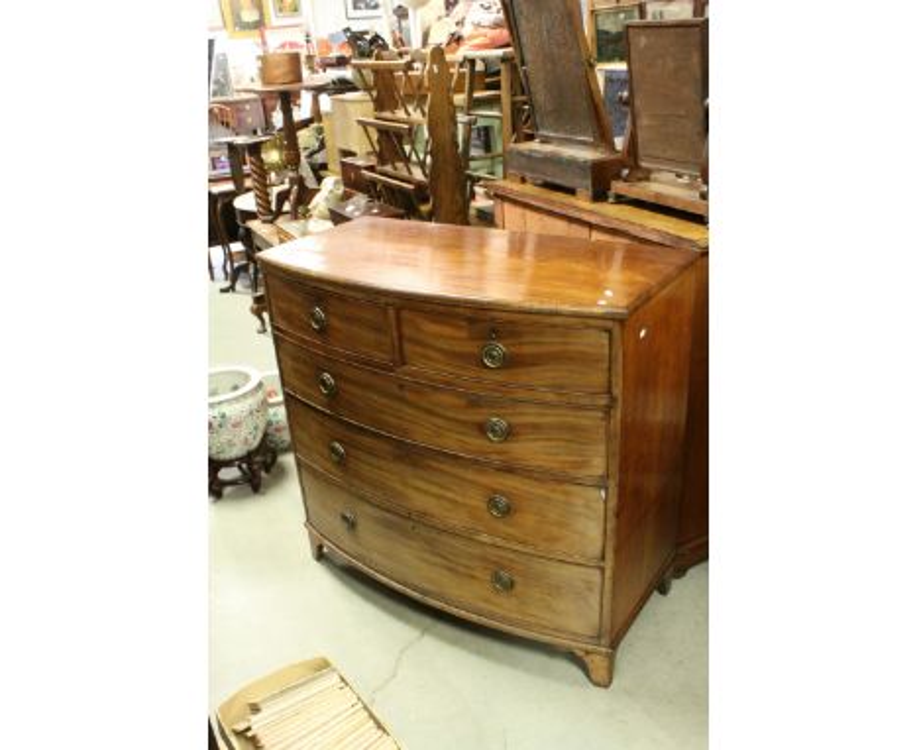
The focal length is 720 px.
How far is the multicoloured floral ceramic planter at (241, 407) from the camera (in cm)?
271.3
